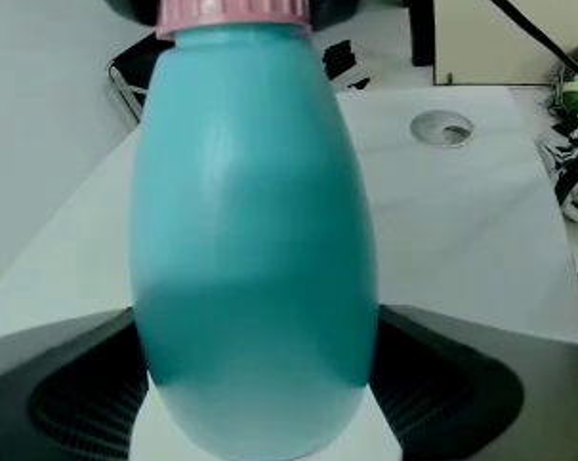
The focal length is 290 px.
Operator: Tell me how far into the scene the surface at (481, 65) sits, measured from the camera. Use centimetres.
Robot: It's roughly 127.4 cm from the lens.
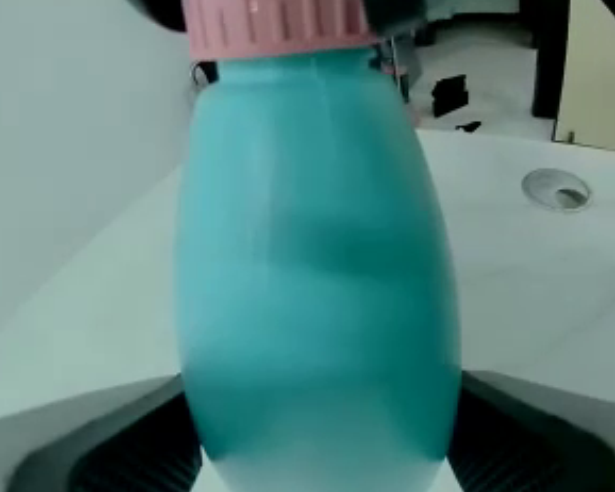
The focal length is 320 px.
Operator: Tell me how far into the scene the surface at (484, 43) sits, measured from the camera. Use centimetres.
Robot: It's roughly 259.5 cm from the lens.
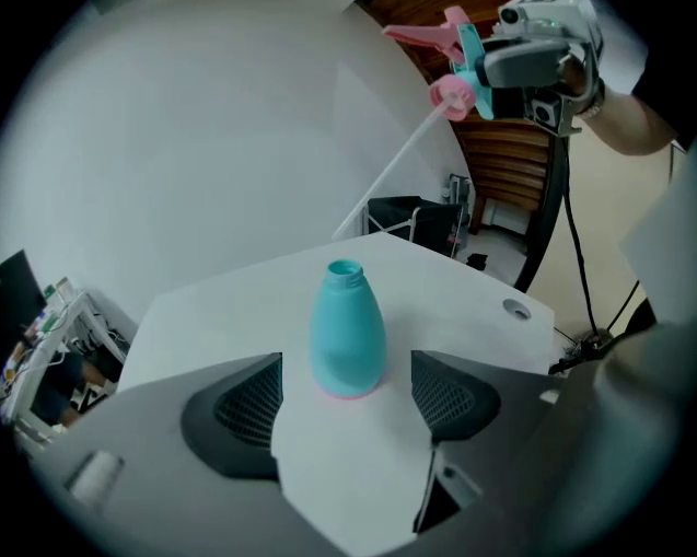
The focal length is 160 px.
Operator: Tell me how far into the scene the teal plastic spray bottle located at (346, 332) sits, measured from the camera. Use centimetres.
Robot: It's roughly 10.8 cm from the lens.
